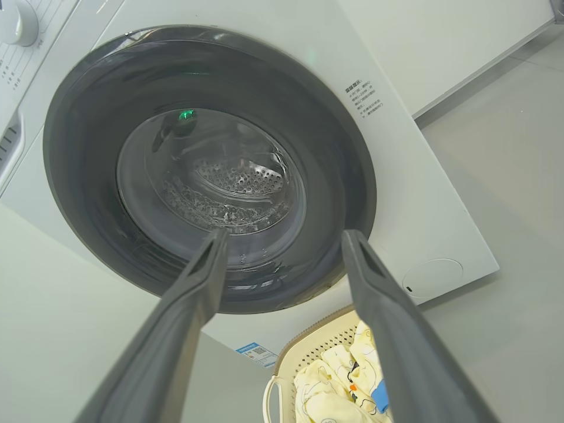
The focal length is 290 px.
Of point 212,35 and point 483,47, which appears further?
point 483,47

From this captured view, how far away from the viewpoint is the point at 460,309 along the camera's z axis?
0.536 m

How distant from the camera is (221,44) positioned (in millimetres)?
281

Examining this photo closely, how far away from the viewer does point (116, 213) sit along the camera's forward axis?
0.429 meters

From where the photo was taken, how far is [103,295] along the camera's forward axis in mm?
908

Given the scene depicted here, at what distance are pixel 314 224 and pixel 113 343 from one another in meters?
0.836

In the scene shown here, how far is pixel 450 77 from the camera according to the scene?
888mm

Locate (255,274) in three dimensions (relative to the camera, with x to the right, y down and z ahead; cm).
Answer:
(-4.8, 10.8, 50.4)

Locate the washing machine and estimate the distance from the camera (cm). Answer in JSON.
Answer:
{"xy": [419, 194], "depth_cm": 41.6}

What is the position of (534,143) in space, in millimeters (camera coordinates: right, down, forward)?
(577, -156, 665)

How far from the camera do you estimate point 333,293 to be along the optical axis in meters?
0.540

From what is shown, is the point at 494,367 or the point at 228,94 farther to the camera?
the point at 494,367

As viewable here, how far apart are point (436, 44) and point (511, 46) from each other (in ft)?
0.759

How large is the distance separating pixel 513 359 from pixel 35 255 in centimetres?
111.3

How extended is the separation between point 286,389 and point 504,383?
34.2 cm

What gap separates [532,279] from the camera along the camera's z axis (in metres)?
0.492

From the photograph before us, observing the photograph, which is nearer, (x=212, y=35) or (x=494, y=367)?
(x=212, y=35)

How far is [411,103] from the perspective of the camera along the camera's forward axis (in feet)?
3.043
